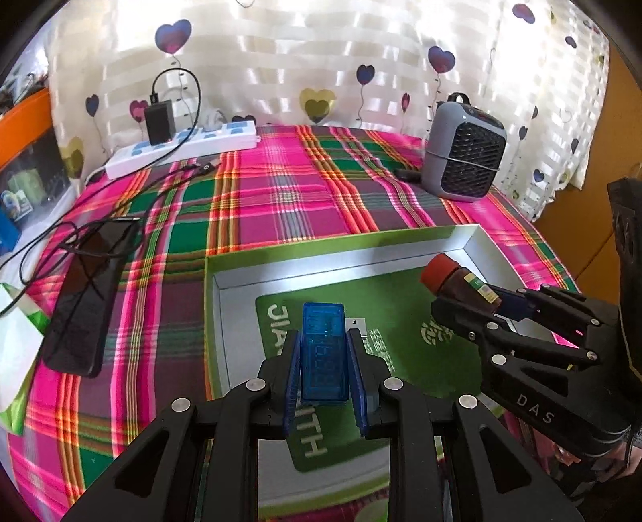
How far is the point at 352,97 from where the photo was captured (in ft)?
1.26

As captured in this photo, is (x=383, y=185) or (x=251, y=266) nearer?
(x=251, y=266)

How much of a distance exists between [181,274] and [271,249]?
0.08 m

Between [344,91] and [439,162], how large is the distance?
260 millimetres

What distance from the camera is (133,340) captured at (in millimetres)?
133

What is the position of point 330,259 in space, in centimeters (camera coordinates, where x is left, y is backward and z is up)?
(-0.7, -17.7, 1.0)

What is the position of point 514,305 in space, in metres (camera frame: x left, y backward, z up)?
(-0.128, -0.125, -0.022)

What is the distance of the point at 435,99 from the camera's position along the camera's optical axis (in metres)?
0.41

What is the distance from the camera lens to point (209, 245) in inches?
7.63

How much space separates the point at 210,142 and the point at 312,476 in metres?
0.39

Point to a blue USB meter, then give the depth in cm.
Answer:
(324, 351), 11.2 cm

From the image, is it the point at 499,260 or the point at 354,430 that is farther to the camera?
the point at 499,260

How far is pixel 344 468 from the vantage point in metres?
0.10

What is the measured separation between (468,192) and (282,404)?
0.33 metres

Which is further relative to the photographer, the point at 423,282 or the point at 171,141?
the point at 171,141

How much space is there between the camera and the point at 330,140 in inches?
14.73

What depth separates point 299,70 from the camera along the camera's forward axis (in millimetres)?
323

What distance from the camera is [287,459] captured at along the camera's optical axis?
104 mm
